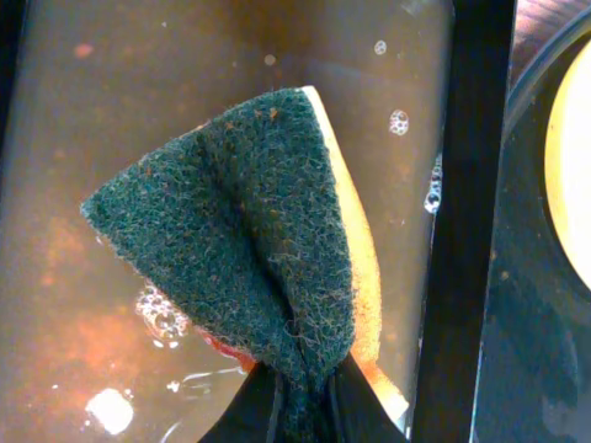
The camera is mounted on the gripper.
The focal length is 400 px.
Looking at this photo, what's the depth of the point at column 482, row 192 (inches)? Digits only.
6
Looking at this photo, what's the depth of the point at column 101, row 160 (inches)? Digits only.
6
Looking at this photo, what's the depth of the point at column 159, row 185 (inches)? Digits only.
3
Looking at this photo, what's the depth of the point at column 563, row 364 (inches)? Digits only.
8
